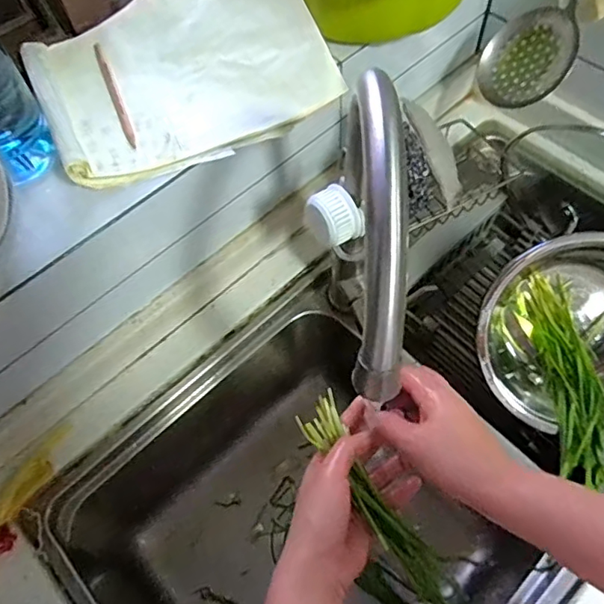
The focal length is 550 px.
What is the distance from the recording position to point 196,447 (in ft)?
2.414

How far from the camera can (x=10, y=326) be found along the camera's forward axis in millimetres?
516

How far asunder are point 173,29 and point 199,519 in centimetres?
58.6

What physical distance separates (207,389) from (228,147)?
27.8 cm

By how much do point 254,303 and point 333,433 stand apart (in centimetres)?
25.5

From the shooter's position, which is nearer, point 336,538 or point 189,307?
point 336,538

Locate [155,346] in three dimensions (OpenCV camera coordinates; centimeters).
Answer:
(-16.8, 5.1, 62.7)

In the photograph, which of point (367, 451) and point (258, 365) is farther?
point (258, 365)

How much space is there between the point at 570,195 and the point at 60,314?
637 millimetres

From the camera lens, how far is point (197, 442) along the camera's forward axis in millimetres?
737

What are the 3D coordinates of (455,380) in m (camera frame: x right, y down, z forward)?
(0.197, 0.100, 0.701)

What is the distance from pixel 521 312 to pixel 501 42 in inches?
12.81

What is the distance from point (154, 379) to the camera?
0.601 meters

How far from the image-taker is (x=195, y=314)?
0.635m

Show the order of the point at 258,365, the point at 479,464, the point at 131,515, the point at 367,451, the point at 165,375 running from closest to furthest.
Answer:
the point at 479,464
the point at 367,451
the point at 165,375
the point at 131,515
the point at 258,365

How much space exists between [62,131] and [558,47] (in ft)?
1.752

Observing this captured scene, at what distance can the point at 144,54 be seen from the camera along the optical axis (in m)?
0.559

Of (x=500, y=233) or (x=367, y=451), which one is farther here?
(x=500, y=233)

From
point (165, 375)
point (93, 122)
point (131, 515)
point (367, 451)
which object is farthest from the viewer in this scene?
point (131, 515)

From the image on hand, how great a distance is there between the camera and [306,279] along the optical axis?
2.210 feet

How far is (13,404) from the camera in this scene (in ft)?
1.786

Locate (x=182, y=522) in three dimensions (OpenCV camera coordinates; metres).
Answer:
(-0.155, 0.285, 0.707)

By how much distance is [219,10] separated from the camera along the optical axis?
0.531 metres
